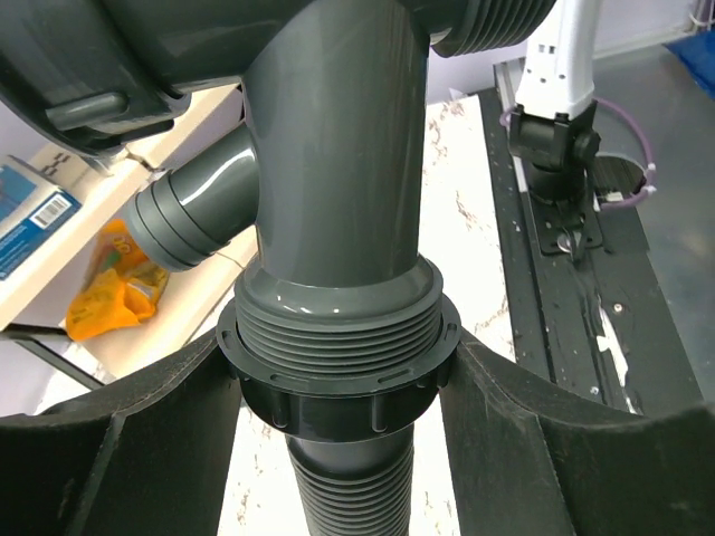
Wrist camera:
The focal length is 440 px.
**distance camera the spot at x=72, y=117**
8.3 centimetres

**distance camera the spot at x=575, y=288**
49.8 centimetres

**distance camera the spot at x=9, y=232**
45.2 centimetres

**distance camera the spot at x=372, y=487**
14.1 centimetres

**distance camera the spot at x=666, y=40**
65.5 centimetres

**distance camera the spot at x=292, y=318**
10.5 centimetres

